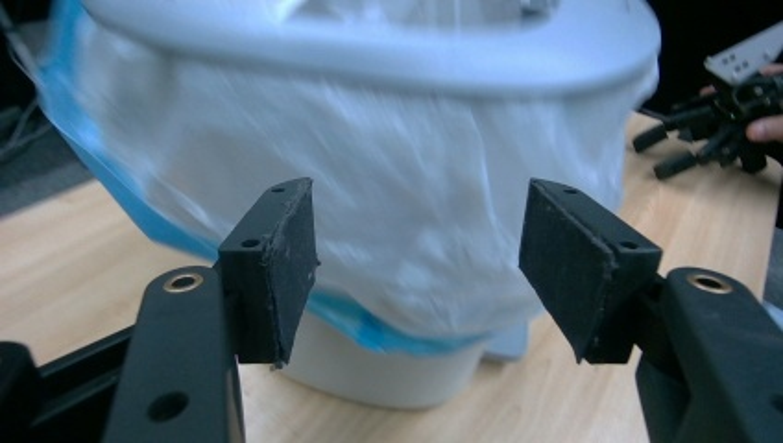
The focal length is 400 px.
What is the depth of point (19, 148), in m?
1.558
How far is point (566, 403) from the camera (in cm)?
28.8
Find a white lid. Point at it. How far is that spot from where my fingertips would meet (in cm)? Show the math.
Where the fingertips would meet: pixel (409, 204), depth: about 10.8 cm
White lid: pixel (569, 50), depth: about 11.1 cm
Forward = object depth - fingertip depth = 11.1 - 10.8 = 0.3 cm
Right of the fingertips: about 4.5 cm
Down from the fingertips: about -4.3 cm
Straight-line distance = sqrt(forward^2 + right^2 + down^2) = sqrt(0.3^2 + 4.5^2 + (-4.3)^2) = 6.2 cm
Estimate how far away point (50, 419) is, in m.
0.061
